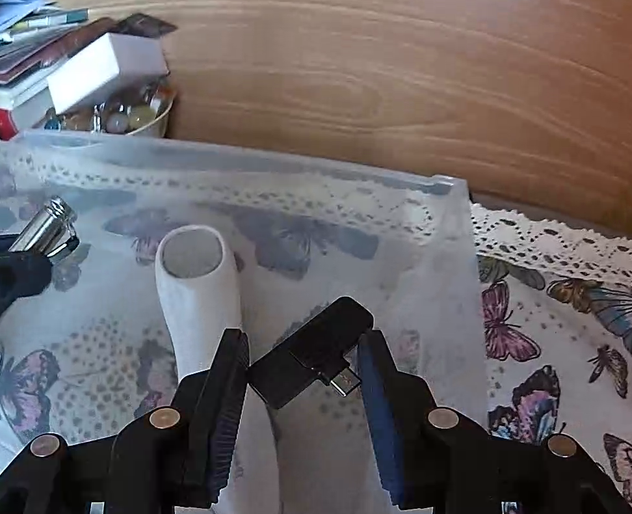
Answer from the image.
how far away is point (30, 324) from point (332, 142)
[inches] 10.0 inches
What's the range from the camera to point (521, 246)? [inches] 9.3 inches
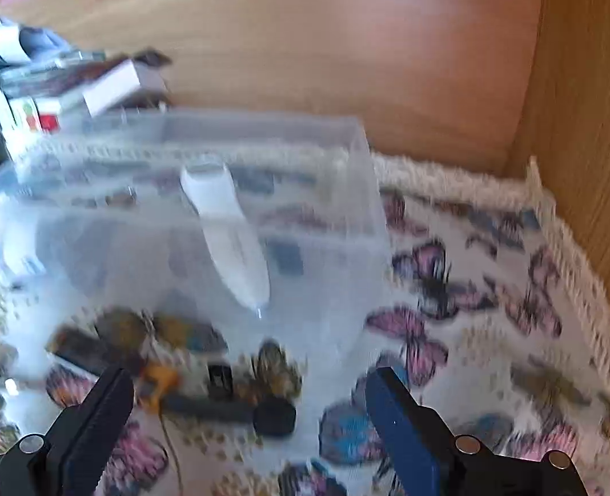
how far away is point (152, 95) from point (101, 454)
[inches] 15.3 inches
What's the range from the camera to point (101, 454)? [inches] 2.6 inches
